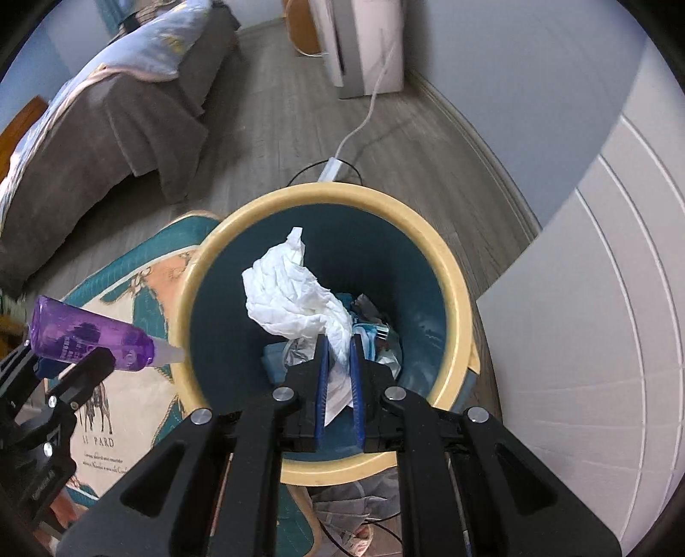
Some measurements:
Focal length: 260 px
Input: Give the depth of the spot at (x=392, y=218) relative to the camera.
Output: 22.0 cm
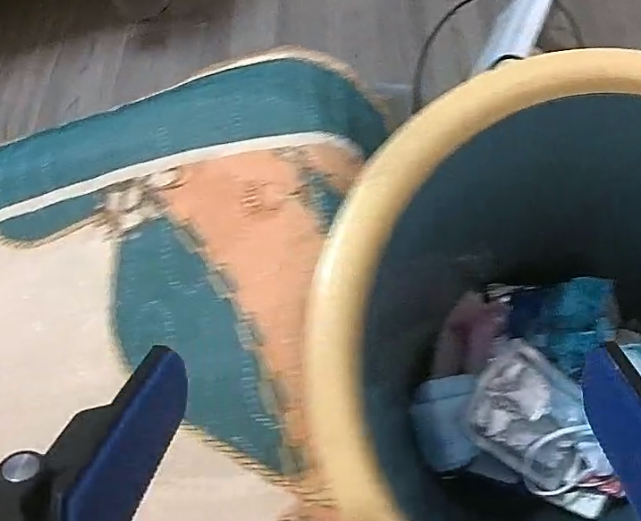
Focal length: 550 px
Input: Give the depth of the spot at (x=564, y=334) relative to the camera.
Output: 32.9 cm
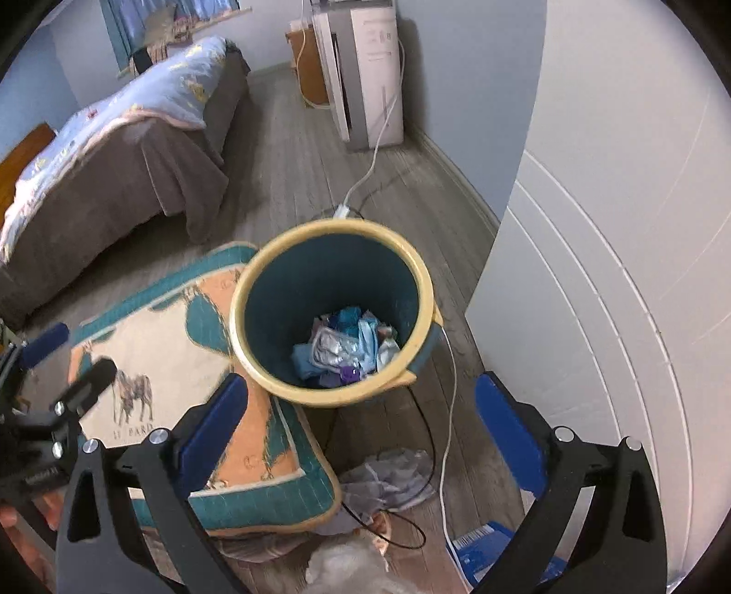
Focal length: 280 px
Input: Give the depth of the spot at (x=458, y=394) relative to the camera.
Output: 50.8 cm
